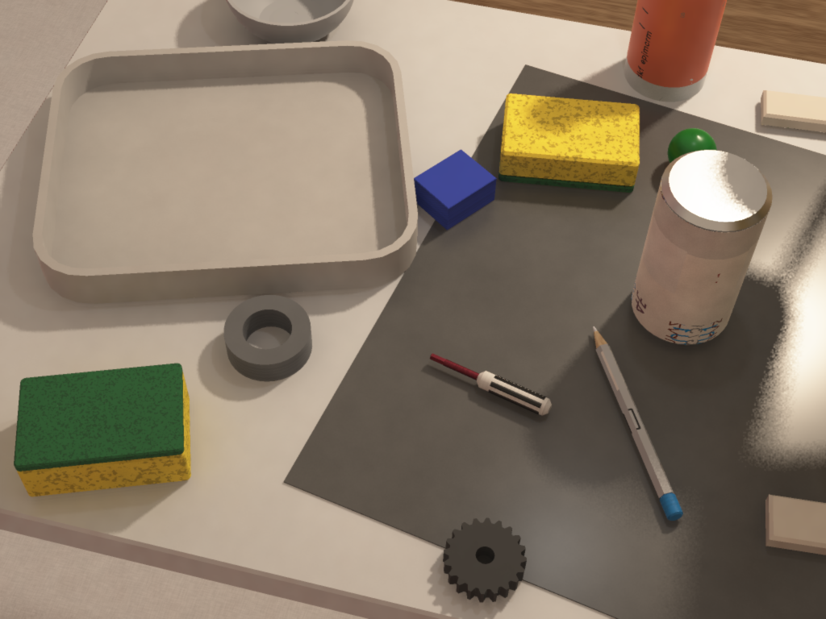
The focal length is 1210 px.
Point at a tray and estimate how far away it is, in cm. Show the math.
Location: (226, 172)
Opposite edges: (41, 181), (410, 159)
Apparent size = √((410 − 41)² + (181 − 159)²) = 370 px
Real size ≈ 25.8 cm
Depth = focal length × real size ÷ apparent size = 1210 × 25.8 ÷ 370 = 84.4 cm
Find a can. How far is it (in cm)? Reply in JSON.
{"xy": [699, 245], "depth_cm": 71.5}
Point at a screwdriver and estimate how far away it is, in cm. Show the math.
Location: (502, 388)
Opposite edges: (431, 356), (549, 409)
Apparent size = √((549 − 431)² + (409 − 356)²) = 129 px
Real size ≈ 8.4 cm
Depth = focal length × real size ÷ apparent size = 1210 × 8.4 ÷ 129 = 78.8 cm
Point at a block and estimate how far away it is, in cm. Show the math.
Location: (454, 189)
Opposite edges: (424, 208), (484, 169)
Apparent size = √((484 − 424)² + (208 − 169)²) = 72 px
Real size ≈ 5.1 cm
Depth = focal length × real size ÷ apparent size = 1210 × 5.1 ÷ 72 = 85.7 cm
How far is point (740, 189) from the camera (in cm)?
71.7
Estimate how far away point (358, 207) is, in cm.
86.4
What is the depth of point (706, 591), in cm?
69.3
